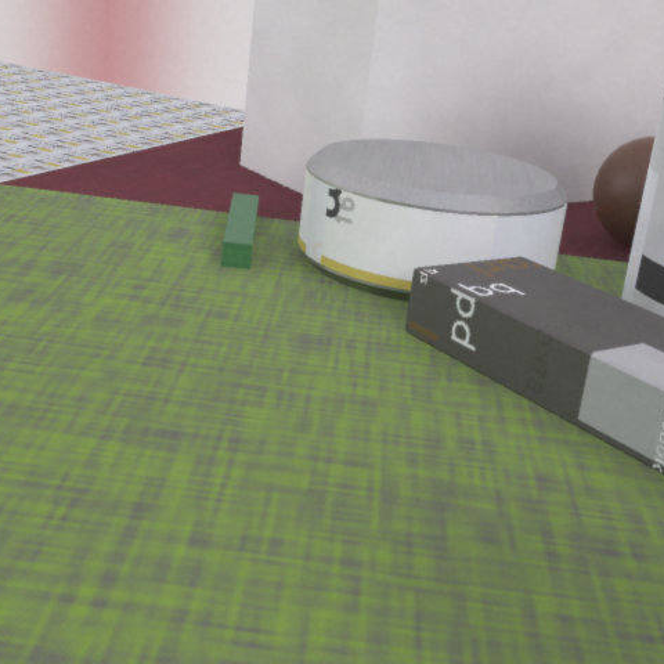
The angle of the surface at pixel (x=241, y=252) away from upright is 0 degrees.
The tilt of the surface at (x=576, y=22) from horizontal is 90 degrees.
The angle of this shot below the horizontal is 20 degrees.
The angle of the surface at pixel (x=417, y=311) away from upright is 0 degrees.
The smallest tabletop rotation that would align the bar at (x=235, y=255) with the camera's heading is 4 degrees.
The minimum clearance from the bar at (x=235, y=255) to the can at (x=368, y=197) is 0.6 inches.
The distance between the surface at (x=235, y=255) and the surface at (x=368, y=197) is 1.9 inches.
